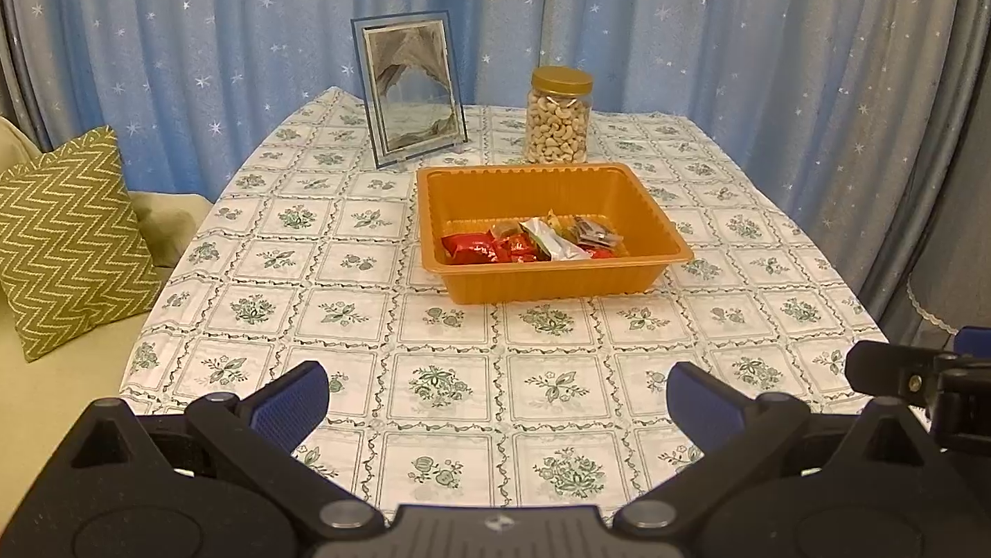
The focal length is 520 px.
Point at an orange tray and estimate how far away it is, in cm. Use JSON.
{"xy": [553, 279], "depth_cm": 49.8}
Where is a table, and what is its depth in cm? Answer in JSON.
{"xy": [373, 355], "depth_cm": 44.9}
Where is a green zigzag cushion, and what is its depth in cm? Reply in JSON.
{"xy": [62, 239], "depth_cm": 75.0}
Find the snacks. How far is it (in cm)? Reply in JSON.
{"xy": [533, 241], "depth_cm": 57.9}
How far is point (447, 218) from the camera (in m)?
0.640
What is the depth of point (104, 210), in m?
0.818
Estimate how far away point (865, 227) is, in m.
1.254
